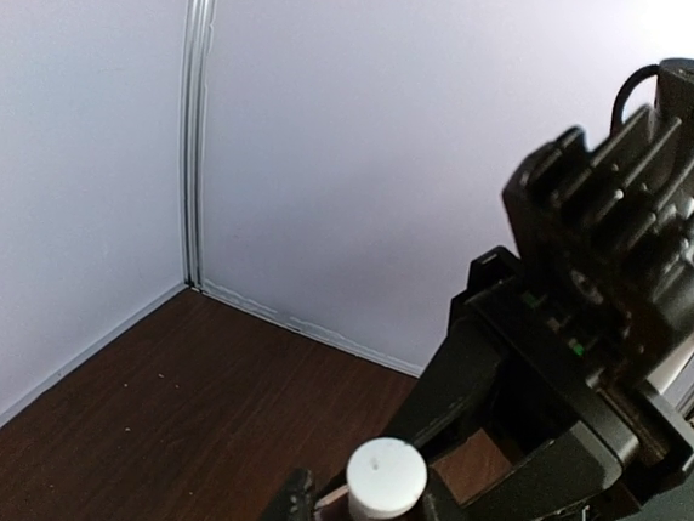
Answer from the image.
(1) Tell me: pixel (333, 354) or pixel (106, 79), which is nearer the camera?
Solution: pixel (106, 79)
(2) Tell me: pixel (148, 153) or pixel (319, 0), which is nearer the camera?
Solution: pixel (319, 0)
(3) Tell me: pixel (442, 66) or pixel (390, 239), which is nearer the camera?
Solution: pixel (442, 66)
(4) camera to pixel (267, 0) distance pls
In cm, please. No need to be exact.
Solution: 57 cm
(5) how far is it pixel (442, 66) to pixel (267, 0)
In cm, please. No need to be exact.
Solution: 31 cm
